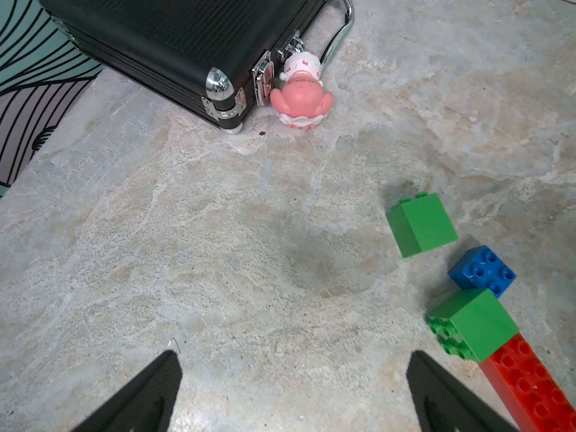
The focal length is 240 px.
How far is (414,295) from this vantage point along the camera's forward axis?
201 mm

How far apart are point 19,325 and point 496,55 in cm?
52.6

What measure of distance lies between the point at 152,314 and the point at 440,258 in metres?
0.247

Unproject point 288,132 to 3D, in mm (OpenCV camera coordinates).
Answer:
(1, -79, 246)

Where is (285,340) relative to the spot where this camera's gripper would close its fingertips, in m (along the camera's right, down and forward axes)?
(-0.004, 0.040, 0.097)

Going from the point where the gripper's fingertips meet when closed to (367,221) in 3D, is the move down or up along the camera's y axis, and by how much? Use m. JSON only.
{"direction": "up", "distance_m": 0.047}

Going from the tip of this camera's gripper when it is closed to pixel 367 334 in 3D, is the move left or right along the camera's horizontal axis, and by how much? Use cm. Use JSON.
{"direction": "right", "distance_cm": 6.2}

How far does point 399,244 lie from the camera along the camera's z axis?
210mm

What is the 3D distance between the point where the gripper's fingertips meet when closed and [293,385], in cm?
11.1

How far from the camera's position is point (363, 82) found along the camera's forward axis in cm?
26.5

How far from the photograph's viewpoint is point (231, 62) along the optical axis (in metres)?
0.193

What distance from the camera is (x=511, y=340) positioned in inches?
6.88

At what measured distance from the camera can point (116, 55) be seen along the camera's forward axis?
22.5cm

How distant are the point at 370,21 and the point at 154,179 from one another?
297 mm

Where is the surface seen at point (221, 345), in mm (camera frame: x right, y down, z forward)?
(-52, 95, 190)

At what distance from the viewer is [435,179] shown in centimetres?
23.2

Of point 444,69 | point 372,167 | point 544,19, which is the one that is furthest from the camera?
point 544,19

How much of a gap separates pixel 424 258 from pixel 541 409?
0.119 m

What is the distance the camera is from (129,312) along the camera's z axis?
0.198m

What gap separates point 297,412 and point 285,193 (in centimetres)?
16.4

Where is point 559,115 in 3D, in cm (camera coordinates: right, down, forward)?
(28.9, -10.0, 25.2)

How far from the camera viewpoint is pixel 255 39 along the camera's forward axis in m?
0.204

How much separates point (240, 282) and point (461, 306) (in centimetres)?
17.0

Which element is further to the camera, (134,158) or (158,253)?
(134,158)

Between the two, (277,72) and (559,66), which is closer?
(277,72)

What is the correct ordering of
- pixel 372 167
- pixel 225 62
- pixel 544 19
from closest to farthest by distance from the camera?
pixel 225 62 < pixel 372 167 < pixel 544 19
